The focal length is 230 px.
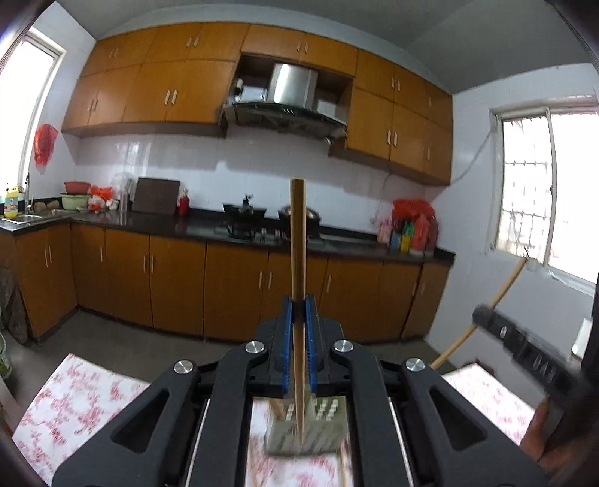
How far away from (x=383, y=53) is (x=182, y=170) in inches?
80.35

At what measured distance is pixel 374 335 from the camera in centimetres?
167.3

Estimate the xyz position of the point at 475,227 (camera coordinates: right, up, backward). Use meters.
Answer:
(1.446, 0.133, -1.481)

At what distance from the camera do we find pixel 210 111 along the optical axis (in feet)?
4.258

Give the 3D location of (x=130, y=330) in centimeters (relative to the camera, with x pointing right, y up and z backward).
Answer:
(-120.0, -62.5, -124.0)

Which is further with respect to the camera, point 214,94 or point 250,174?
point 250,174

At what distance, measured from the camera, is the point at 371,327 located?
1644 mm

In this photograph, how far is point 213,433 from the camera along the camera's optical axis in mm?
40

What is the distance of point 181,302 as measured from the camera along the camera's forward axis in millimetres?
1317

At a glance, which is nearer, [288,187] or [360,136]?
[360,136]

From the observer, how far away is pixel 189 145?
1.649 metres

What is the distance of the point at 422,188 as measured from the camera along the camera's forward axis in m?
2.130

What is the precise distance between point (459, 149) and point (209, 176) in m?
2.253

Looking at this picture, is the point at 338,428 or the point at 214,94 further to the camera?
the point at 214,94

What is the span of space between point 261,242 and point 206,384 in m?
1.314

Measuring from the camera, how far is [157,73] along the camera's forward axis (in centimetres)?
112.5

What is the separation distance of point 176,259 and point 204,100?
107.3cm

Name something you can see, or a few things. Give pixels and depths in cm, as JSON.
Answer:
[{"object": "perforated utensil holder", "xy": [309, 427], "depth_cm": 24.3}]
